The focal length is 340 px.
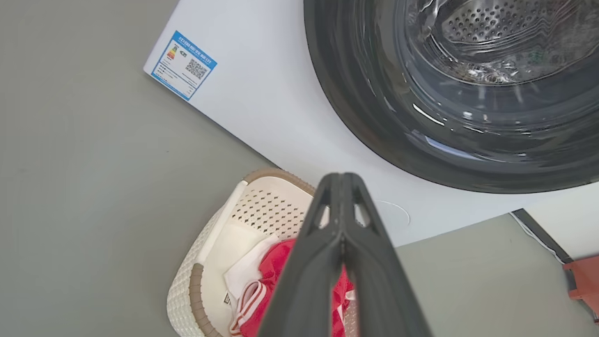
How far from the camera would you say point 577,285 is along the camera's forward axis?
1242 millimetres

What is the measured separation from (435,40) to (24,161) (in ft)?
1.73

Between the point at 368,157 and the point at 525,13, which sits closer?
the point at 525,13

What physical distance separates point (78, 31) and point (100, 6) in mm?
69

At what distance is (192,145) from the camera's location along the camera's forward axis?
0.58 meters

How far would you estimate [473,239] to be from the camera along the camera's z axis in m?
1.01

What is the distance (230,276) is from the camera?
52.6cm

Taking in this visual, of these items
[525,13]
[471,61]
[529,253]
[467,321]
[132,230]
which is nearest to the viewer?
[525,13]

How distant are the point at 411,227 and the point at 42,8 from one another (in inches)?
28.38

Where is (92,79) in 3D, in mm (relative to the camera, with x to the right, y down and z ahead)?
(-306, -134, 532)

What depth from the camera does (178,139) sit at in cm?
57.4

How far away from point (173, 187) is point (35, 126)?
18.6 cm

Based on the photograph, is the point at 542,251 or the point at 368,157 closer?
the point at 368,157

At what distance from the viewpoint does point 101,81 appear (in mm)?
537

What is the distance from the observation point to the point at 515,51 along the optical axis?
15.61 inches

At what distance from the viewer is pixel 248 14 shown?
1.385 feet

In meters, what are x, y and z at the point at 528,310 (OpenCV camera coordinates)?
(0.724, 0.456, 1.040)

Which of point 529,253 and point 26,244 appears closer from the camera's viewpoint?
point 26,244

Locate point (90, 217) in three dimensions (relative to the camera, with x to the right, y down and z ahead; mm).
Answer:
(-259, 60, 467)

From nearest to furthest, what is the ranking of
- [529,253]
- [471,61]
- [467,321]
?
1. [471,61]
2. [467,321]
3. [529,253]

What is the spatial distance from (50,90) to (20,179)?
5.18 inches

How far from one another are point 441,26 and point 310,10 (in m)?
0.17

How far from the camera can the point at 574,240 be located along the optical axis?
1.24 metres
